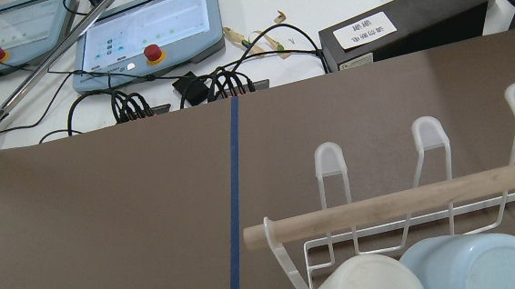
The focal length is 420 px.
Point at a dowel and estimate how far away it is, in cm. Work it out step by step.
Position in the image: (380, 208)
Opposite edges: (425, 185), (431, 208)
Size in pixels = sqrt((431 - 425)^2 + (208 - 185)^2) = 24 px
True size ≈ 1.3 cm
Distance = focal length * true size / size in pixels = 420 * 1.3 / 24 = 22.8 cm
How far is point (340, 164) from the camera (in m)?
0.278
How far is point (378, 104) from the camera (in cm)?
49.5
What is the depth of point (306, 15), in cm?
76.3
